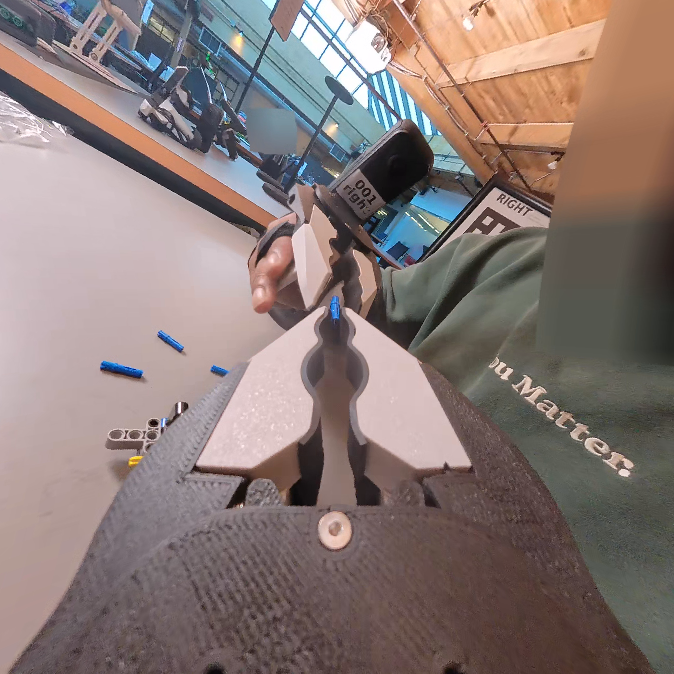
The camera is separated from the small blue pin at x=334, y=308 by 0.14 m.
The depth of pixel x=376, y=62 is 4.21 m.
Between pixel x=481, y=61 and pixel x=356, y=348, the one that comes first in depth is pixel x=356, y=348.
The camera is separated from pixel x=491, y=37 by 3.41 m.
With pixel x=445, y=365 set to zero depth, pixel x=235, y=62 sits at 4.11 m.
